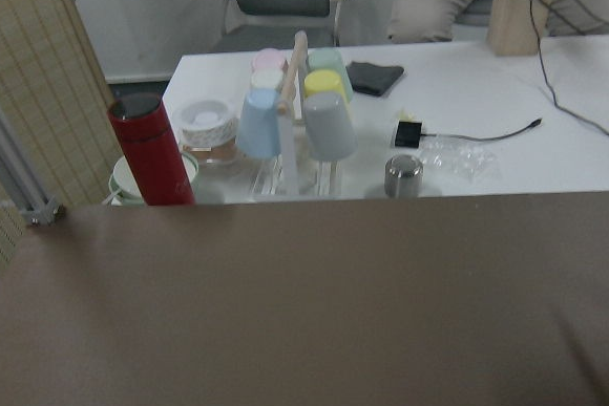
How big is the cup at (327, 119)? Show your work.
Physical size ≈ 9.4 cm
Edge pixels: (321, 93), (336, 159)
Apparent size = √((336 − 321)² + (159 − 93)²) = 68 px
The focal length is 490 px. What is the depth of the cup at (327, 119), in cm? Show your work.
Distance from the camera = focal length × physical size ÷ apparent size = 490 × 9.4 ÷ 68 = 67.7 cm
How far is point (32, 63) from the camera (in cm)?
114.8
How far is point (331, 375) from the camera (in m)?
0.428
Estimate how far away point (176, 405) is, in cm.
41.3
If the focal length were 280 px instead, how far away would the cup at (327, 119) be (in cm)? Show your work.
Distance from the camera = focal length × physical size ÷ apparent size = 280 × 9.4 ÷ 68 = 38.7 cm
